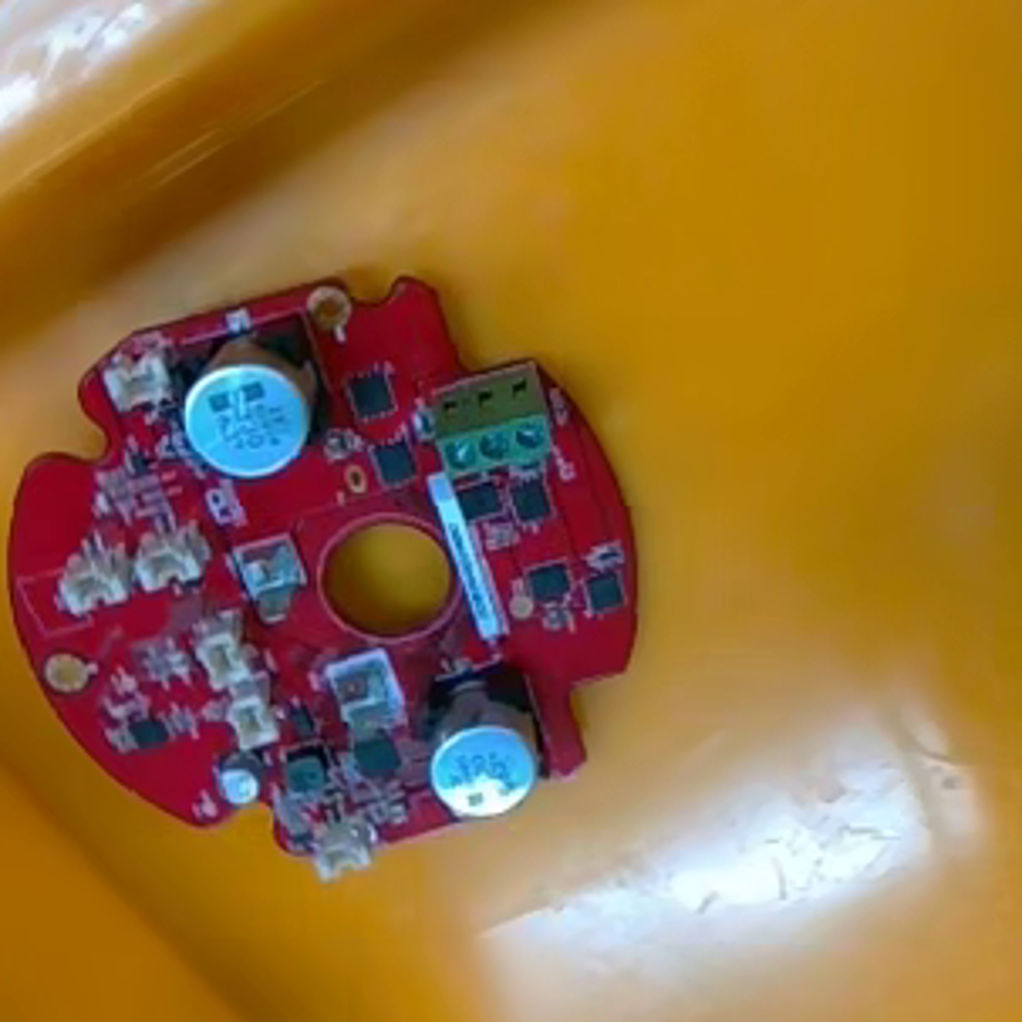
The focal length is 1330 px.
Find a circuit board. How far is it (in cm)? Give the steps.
Position in the image: (342, 575)
Edges: (43, 680), (605, 460)
Span in pixels = sqrt((605 - 43)^2 + (680 - 460)^2) = 604 px
True span: about 9.0 cm
Distance = focal length * true span / span in pixels = 1330 * 9.0 / 604 = 19.8 cm
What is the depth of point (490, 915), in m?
0.236
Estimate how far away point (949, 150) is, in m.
0.184
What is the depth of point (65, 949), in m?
0.215
